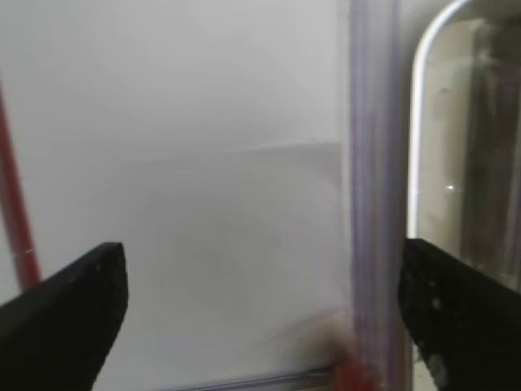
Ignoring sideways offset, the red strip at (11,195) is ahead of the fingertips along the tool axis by 0.073 m.
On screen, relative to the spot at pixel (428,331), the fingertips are higher.
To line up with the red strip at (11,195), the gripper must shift left.
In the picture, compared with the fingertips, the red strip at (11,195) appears higher.
